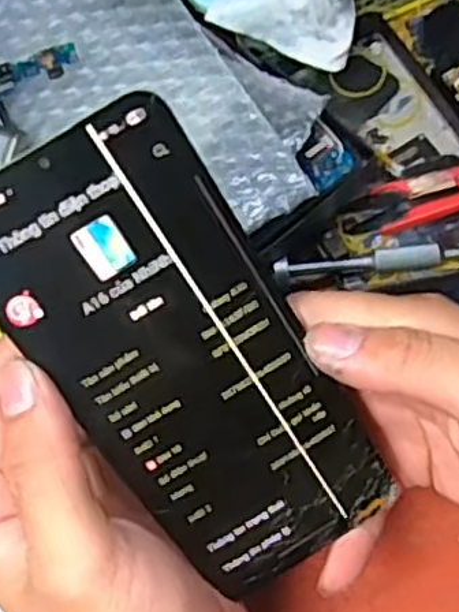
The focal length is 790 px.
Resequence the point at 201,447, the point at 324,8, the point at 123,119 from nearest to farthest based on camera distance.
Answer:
the point at 123,119, the point at 201,447, the point at 324,8

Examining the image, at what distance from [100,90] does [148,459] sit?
0.616ft

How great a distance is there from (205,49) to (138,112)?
0.497 feet

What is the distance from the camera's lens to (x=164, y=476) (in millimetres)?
261

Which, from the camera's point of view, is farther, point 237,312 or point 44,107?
point 44,107

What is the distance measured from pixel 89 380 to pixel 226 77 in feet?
0.565

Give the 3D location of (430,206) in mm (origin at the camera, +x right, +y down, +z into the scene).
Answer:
(98, -48, 380)

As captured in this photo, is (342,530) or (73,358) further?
(342,530)

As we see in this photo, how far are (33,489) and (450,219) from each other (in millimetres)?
242

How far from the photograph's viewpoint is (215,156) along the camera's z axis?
13.74 inches

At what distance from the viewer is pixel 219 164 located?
34.7 cm

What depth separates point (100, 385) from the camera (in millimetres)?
250

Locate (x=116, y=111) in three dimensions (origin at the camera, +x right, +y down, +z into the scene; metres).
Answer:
(-0.030, -0.053, 0.231)

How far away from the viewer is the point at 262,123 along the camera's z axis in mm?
350

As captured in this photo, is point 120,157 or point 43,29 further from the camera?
point 43,29

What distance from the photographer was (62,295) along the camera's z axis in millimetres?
242

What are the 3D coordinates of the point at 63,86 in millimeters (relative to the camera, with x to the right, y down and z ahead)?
(-72, -97, 378)

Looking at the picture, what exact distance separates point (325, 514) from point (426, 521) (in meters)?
0.081

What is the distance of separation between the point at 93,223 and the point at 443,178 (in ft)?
0.658

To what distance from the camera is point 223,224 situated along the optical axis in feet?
0.797

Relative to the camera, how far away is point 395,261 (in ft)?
1.215

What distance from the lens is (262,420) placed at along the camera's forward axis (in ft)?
0.857

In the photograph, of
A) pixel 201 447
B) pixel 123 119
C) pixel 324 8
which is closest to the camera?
pixel 123 119
